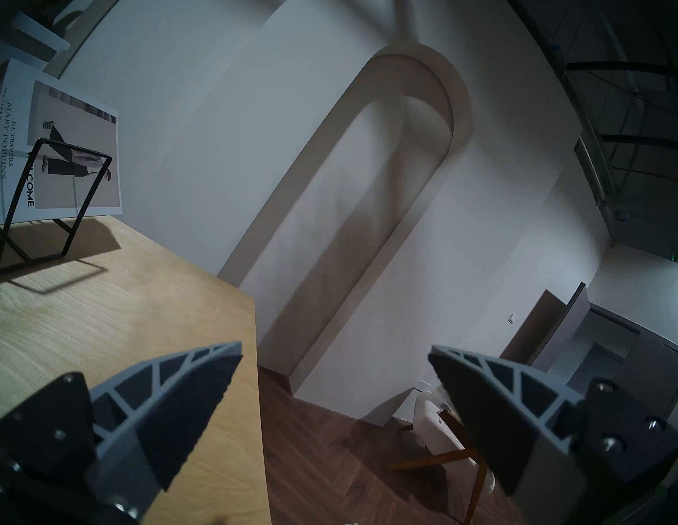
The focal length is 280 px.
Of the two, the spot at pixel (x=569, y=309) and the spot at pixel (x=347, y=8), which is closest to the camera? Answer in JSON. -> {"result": "spot at pixel (x=347, y=8)"}
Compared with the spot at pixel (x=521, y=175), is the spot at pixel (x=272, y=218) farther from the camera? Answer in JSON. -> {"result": false}
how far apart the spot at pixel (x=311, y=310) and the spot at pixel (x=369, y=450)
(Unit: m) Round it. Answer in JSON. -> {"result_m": 1.0}
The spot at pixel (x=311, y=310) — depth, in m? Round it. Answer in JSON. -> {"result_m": 1.8}
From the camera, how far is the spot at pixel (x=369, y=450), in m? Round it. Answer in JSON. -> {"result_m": 1.7}
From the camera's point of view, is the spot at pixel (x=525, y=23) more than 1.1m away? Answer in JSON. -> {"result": true}
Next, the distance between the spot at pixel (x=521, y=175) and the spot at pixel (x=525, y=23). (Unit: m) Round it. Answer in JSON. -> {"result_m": 1.1}
